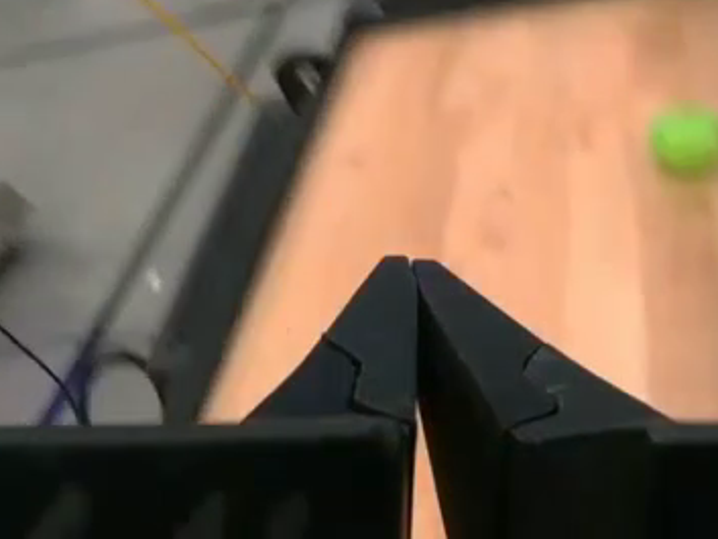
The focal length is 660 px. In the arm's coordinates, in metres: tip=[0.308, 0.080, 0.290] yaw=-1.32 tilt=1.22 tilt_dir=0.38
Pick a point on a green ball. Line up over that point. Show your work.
Green ball: pixel (688, 131)
Going straight down, the gripper lands: below the image
Gap right in the image: about 0.138 m
Gap up in the image: about 0.291 m
Image right, in the arm's axes = (cos(yaw), sin(yaw)) = (cos(-1.32), sin(-1.32)) = (0.248, -0.969)
Image up, in the arm's axes = (-sin(yaw), cos(yaw)) = (0.969, 0.248)
Move = gap right * image right + gap up * image up = 0.138 * (0.248, -0.969) + 0.291 * (0.969, 0.248) = (0.316, -0.062) m
New position = tip + move = (0.308, 0.080) + (0.316, -0.062) = (0.624, 0.018) m
Distance to move = sqrt(0.316^2 + (-0.062)^2) = 0.322 m
Already lined up (within 0.02 m)? 0.322 >= 0.02, so no
